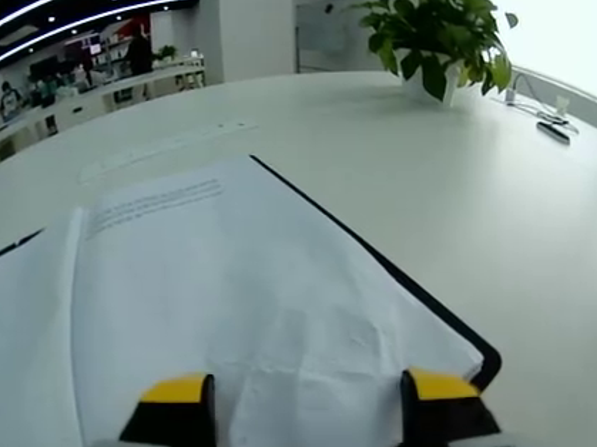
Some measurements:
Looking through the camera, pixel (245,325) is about 0.140 meters away.
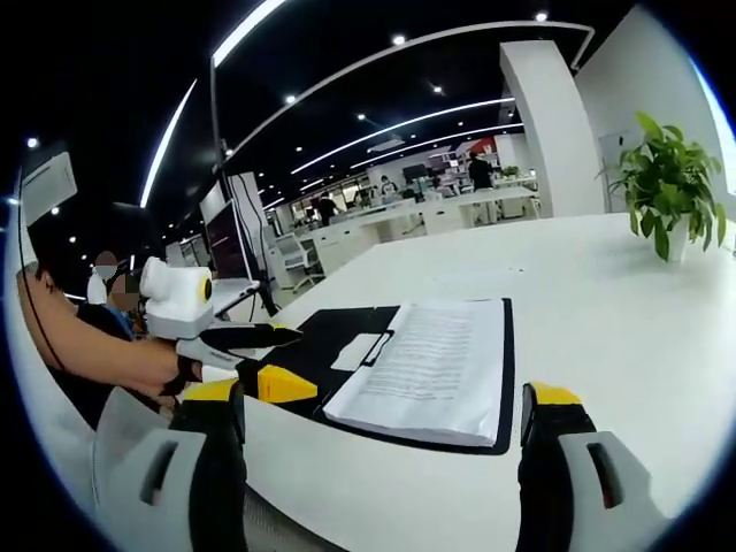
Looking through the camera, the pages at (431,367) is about 0.314 meters away.
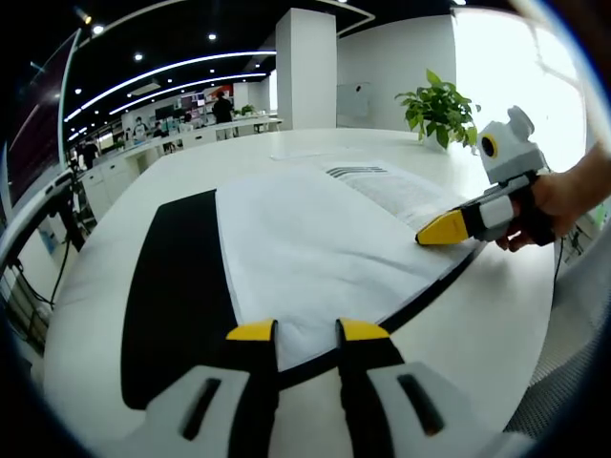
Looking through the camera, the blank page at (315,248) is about 0.183 meters away.
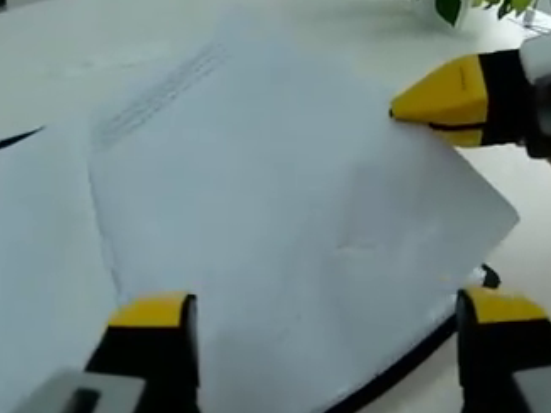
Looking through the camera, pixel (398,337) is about 0.154 meters away.
